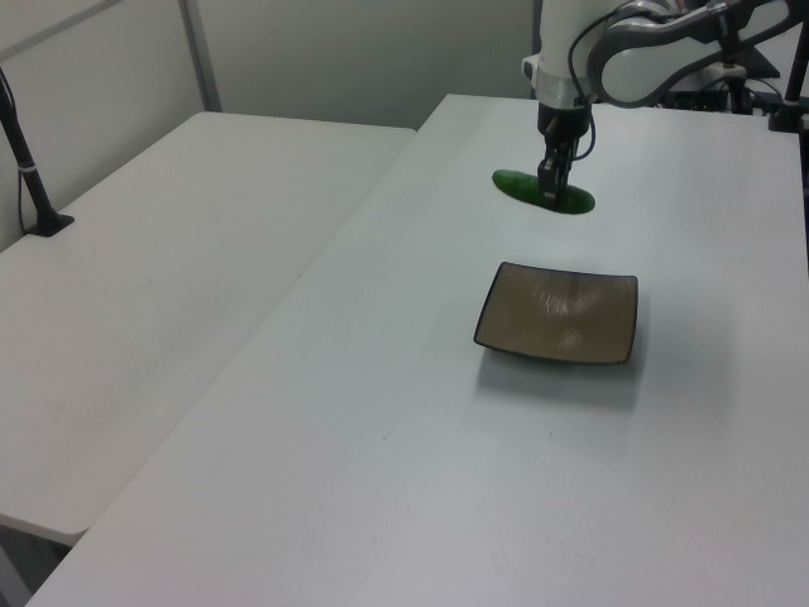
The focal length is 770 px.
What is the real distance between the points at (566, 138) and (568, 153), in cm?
3.7
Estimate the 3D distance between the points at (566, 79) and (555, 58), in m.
0.03
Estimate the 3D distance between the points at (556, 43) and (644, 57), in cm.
14.5
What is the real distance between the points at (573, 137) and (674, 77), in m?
0.21
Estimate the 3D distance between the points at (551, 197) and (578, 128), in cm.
12.7
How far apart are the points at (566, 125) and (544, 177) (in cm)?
8.3
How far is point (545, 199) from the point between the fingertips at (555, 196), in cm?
3.8
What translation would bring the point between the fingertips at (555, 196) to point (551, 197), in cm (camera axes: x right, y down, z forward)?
-1.3, 0.7, -3.7
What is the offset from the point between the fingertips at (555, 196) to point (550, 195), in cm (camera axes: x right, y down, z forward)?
-1.5, 0.3, -3.9
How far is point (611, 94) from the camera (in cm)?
94.1
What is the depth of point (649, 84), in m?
0.92
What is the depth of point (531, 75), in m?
1.11
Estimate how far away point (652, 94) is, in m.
0.93
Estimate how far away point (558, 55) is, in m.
1.02
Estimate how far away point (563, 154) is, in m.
1.14
